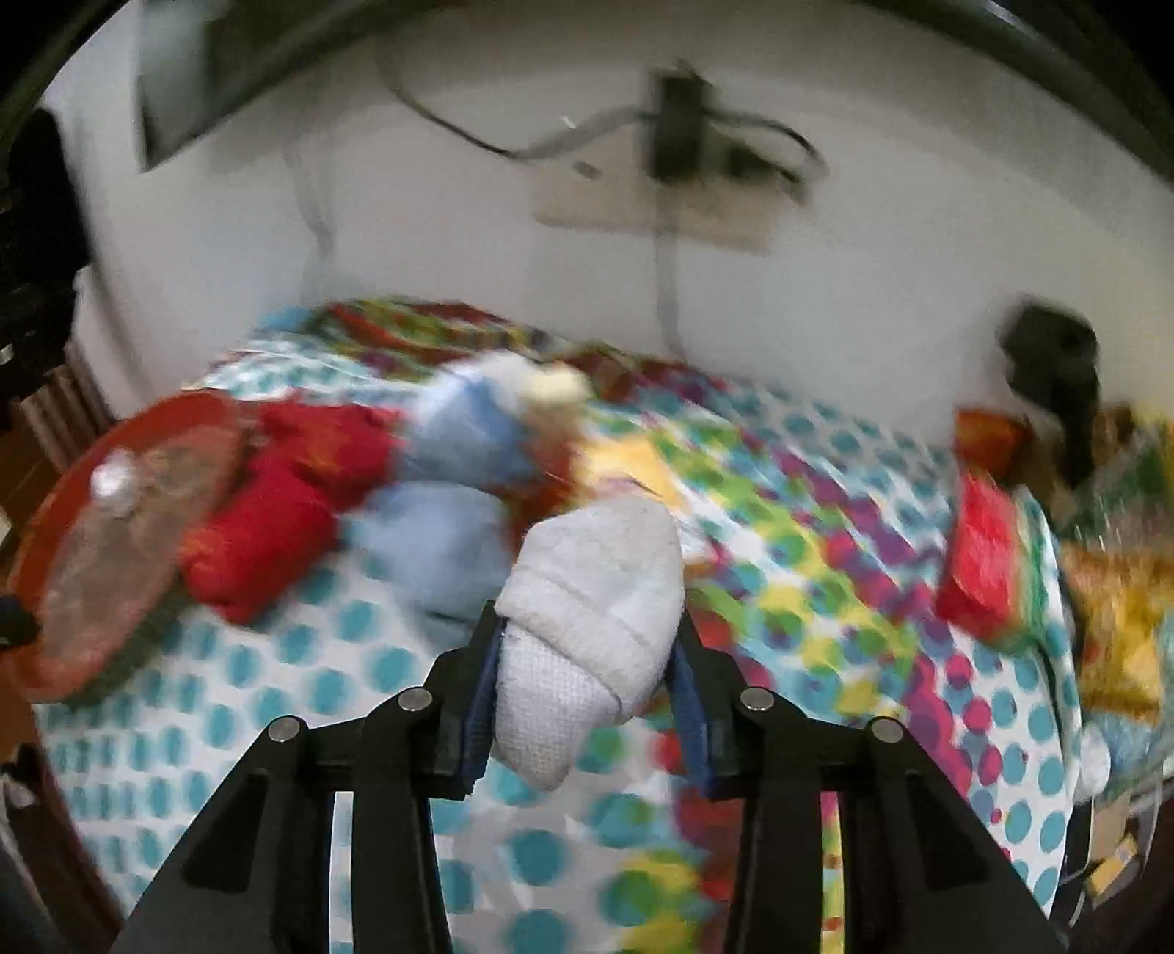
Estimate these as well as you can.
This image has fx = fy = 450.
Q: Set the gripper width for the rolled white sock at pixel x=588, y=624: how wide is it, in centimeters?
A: Maybe 4.0 centimeters.
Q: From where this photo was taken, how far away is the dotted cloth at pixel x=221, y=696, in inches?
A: 6.1 inches from the camera.
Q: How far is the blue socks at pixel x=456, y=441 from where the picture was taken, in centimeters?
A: Approximately 21.9 centimeters.
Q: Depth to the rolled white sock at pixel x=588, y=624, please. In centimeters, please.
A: Estimated at 9.3 centimeters.
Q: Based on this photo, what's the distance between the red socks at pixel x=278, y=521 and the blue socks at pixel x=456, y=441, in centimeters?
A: Around 10.1 centimeters, point to point.
